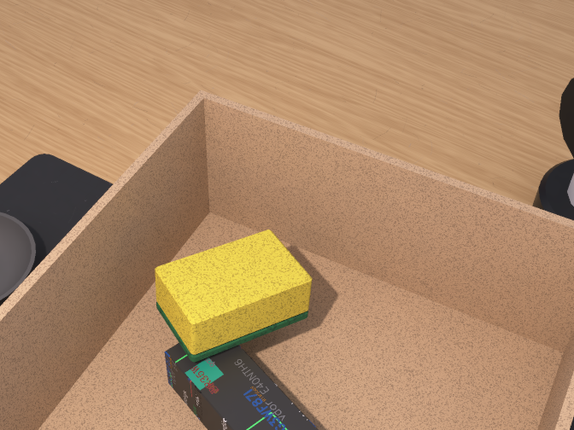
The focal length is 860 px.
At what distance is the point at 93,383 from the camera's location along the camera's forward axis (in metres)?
0.576

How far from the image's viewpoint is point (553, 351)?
1.988 ft

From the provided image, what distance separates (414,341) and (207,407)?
6.36 inches

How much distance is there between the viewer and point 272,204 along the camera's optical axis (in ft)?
2.117

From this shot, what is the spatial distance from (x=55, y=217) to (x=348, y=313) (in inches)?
9.69

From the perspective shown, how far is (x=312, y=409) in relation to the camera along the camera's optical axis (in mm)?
568

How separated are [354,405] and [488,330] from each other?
11.7 centimetres

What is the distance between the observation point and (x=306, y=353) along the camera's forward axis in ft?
1.963

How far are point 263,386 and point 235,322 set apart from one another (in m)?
0.043

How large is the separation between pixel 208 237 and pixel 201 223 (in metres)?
0.017

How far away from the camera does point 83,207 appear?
0.690 meters

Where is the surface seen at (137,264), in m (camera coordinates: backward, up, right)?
(-0.599, -0.034, -0.105)

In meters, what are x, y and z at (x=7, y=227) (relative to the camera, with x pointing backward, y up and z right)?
(-0.648, -0.009, -0.211)

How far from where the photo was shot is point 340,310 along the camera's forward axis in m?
0.625

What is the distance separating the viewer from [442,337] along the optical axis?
2.006 feet

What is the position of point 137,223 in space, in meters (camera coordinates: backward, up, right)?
(-0.577, -0.005, -0.101)

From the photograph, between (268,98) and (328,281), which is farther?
(268,98)

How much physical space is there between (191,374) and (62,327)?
8.5cm

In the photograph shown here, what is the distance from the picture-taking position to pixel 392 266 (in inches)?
24.76
